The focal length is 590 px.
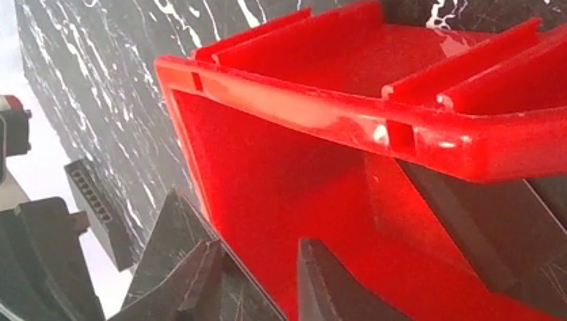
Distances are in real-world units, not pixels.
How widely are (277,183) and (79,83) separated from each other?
0.51 m

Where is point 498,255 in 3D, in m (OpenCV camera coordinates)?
(0.077, 0.034, 0.213)

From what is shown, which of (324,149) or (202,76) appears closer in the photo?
(202,76)

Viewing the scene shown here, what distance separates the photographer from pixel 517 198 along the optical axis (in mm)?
194

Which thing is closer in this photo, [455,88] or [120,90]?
[455,88]

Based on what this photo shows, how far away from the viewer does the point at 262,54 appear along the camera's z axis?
0.608 feet

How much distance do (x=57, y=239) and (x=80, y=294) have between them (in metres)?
0.04

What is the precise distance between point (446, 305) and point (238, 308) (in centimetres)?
10.1

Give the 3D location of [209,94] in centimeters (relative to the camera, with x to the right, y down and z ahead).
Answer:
(-2.2, -2.0, 17.8)

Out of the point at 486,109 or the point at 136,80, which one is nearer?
the point at 486,109

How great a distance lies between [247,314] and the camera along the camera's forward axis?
0.15m

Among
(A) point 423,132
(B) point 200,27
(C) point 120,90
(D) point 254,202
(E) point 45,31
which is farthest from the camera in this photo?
(E) point 45,31

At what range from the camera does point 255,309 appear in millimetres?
149

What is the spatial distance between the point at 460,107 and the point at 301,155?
13.9 centimetres

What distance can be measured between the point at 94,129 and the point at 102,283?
364 mm

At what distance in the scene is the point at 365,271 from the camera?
0.25m

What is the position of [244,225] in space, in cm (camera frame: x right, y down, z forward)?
(-1.6, 2.6, 23.7)

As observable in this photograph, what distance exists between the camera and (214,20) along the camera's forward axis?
332 millimetres

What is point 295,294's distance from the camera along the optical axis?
0.24 metres

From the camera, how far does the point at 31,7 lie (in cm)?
72.3

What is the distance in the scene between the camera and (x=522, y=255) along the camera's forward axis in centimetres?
20.3

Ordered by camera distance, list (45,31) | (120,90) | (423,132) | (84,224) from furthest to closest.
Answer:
(45,31)
(120,90)
(84,224)
(423,132)

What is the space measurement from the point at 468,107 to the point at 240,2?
0.694 ft
